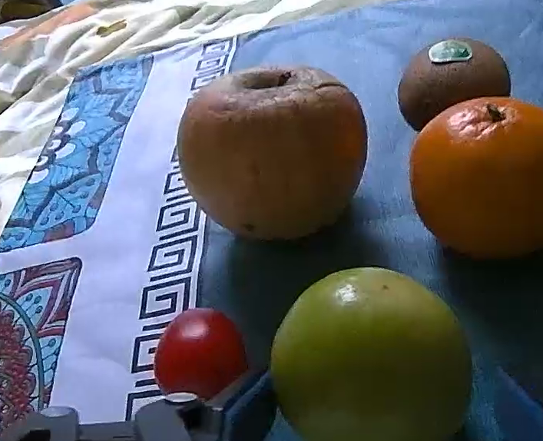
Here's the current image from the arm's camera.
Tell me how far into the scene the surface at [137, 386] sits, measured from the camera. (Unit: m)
About 0.207 metres from the camera.
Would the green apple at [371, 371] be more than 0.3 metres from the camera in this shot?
no
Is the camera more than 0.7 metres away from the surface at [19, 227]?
no
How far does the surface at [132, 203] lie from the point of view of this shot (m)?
Depth: 0.291 metres.
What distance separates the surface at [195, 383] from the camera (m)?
Close to 0.177 metres.
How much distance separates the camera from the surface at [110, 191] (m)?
Looks like 0.306 metres.
